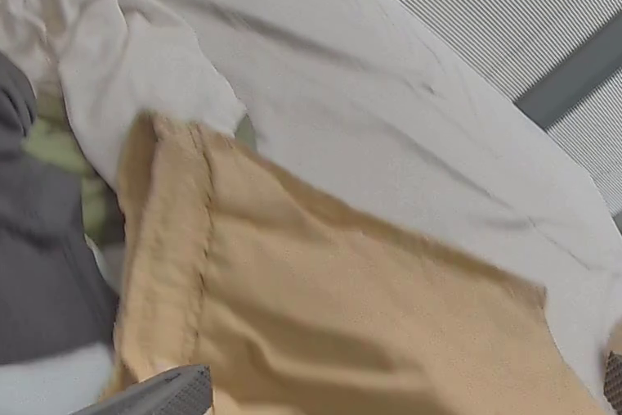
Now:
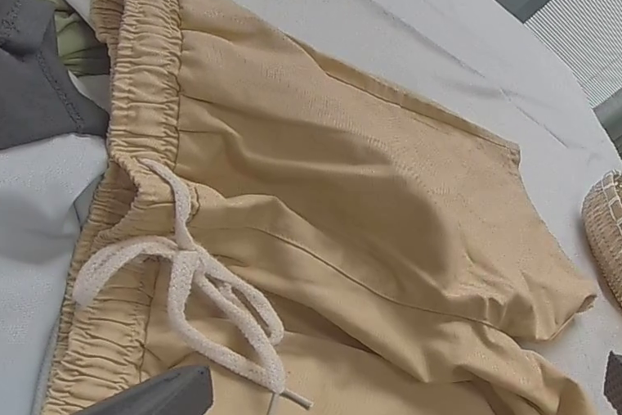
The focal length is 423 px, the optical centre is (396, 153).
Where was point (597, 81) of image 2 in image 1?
[617, 188]
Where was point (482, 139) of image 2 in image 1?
[509, 283]
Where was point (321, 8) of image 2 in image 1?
[355, 148]
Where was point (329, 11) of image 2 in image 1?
[363, 150]
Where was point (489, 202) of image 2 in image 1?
[515, 356]
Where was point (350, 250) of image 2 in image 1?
out of view
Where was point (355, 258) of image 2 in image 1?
out of view
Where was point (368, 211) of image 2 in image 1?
out of view
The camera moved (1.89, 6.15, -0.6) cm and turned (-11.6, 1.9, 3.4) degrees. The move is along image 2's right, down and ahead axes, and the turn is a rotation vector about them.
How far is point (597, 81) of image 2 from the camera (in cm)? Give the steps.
Match in image 1: (617, 188)
Lens distortion: too large to triangulate
Depth: about 171.5 cm
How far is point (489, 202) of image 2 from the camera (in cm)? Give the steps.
Match in image 1: (515, 356)
Lens distortion: too large to triangulate
Depth: about 42.4 cm
